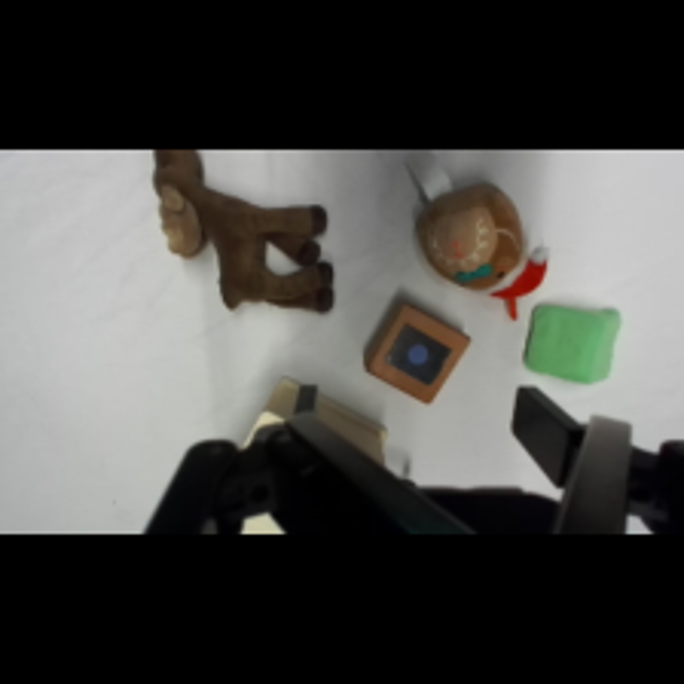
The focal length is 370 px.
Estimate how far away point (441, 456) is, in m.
0.484
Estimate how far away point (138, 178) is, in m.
0.415
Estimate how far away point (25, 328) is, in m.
0.457
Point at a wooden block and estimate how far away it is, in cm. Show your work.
Pixel: (413, 352)
Endpoints: (379, 333), (449, 371)
Size in the image = sqrt((449 - 379)^2 + (371 - 333)^2) = 80 px
Physical size: about 9.1 cm
Distance from the camera = focal length * physical size / size in the image = 370 * 9.1 / 80 = 42.1 cm
